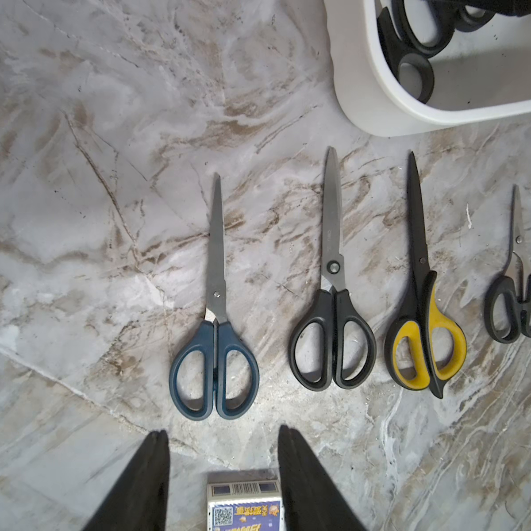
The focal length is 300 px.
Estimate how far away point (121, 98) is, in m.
0.199
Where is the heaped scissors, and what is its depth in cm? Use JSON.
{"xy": [214, 340], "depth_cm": 21.9}
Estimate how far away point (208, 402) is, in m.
0.220
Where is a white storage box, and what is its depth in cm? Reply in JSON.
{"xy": [529, 63], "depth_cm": 22.0}
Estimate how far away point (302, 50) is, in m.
0.206
